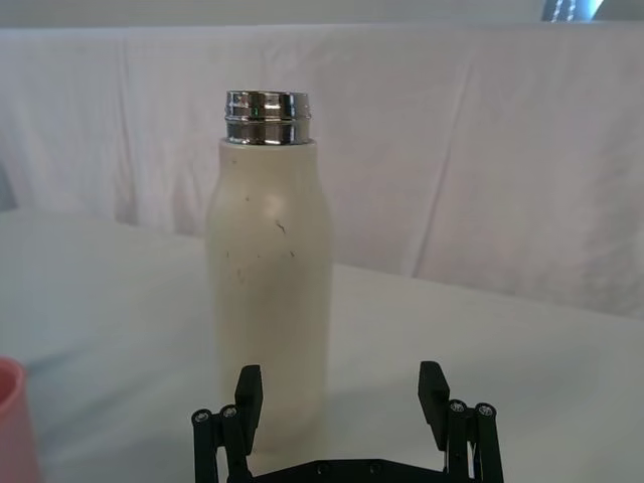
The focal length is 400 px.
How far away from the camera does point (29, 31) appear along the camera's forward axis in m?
0.68

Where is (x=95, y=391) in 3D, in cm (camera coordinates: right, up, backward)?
(-18.1, -11.3, -30.9)

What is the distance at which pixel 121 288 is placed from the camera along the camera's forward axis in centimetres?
46.9

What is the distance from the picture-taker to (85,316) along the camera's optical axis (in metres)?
0.41

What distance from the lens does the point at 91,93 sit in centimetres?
67.7

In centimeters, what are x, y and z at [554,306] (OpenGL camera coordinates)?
(27.2, -6.9, -46.6)

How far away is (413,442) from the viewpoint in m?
0.28

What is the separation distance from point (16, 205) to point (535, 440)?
3.338 ft

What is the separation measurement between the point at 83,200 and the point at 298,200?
29.62 inches

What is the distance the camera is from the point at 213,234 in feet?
0.61

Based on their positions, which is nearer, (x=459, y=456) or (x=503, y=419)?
(x=459, y=456)

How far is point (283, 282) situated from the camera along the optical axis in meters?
0.18

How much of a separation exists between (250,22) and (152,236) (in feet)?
1.24

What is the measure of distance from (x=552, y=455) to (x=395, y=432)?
0.352 feet

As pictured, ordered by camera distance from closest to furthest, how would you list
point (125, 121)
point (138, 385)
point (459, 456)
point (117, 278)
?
point (459, 456) < point (138, 385) < point (117, 278) < point (125, 121)

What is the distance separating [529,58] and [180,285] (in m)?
0.49

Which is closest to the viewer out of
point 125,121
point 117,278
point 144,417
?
point 144,417

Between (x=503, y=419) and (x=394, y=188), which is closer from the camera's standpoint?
(x=503, y=419)

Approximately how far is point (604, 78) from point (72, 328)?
2.024ft

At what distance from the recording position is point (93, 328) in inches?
15.32

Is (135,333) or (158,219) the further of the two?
(158,219)

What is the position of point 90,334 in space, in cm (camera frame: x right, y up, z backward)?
(-22.7, -8.4, -38.0)

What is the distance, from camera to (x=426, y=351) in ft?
1.23
